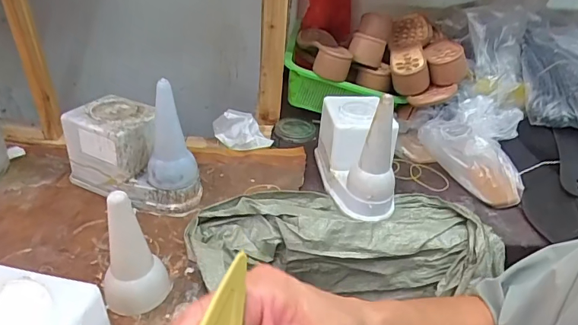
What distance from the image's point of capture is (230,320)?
0.693 ft

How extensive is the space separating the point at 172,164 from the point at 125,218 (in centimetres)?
17.3

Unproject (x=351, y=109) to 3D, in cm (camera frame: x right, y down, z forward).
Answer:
(9.8, -8.3, 66.9)

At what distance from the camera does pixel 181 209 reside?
61.9cm

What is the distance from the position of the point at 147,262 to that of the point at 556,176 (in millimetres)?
609

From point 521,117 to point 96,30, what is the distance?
40.04 inches

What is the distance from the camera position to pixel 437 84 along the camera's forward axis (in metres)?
0.761

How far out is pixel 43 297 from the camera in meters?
0.343

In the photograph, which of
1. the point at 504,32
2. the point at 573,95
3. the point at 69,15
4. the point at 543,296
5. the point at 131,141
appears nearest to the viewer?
the point at 543,296

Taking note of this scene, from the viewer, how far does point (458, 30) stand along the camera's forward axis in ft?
2.728

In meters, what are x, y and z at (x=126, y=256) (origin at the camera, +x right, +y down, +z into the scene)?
(-0.171, 0.099, 0.454)

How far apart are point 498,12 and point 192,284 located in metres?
0.705

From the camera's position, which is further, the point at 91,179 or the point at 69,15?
the point at 69,15

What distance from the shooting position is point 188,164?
2.009ft

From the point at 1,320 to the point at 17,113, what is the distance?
956 mm

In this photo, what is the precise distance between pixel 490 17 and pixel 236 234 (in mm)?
593

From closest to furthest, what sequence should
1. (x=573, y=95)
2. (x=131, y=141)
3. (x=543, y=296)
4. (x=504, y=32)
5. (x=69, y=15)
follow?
(x=543, y=296) → (x=131, y=141) → (x=573, y=95) → (x=504, y=32) → (x=69, y=15)

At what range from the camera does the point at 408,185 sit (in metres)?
0.704

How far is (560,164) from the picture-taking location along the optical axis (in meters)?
0.670

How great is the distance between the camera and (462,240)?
60.4 cm

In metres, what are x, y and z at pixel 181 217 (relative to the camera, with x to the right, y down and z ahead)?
(-0.154, 0.078, 0.616)

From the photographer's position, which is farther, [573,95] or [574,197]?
[573,95]

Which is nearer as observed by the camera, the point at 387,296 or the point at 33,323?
the point at 33,323
